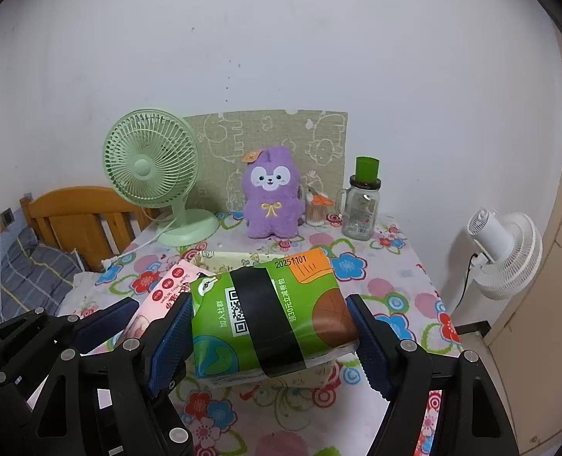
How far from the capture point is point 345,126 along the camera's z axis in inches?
21.60

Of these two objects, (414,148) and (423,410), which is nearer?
(423,410)

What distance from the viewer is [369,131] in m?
0.55

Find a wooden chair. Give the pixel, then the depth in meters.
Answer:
(72, 218), 0.692 meters

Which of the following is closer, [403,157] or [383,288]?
[383,288]

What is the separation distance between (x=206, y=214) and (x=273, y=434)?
21.57 inches

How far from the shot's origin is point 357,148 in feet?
1.88

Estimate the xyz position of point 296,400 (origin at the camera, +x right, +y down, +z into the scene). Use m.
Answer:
(0.022, 0.208, 0.231)

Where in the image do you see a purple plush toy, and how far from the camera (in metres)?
(270, 195), 0.527 metres

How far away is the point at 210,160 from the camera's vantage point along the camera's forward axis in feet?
2.02

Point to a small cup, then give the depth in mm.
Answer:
(318,210), 579 mm

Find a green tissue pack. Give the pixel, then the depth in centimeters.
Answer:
(268, 318), 9.7 centimeters

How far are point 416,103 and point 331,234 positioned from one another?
0.43 meters

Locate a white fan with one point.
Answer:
(502, 248)

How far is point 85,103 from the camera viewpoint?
0.50 meters

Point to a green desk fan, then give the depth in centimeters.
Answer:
(152, 168), 39.2 centimeters

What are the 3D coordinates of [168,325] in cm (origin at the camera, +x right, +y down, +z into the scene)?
(-4.5, 3.9, 8.1)

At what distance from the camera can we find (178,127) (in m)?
0.38

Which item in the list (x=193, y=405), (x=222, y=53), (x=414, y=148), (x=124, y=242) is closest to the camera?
(x=193, y=405)

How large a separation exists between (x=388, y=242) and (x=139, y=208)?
2.348ft

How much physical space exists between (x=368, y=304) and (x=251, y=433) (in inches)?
10.75

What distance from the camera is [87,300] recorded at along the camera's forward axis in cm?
34.9

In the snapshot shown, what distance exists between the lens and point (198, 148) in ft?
1.38
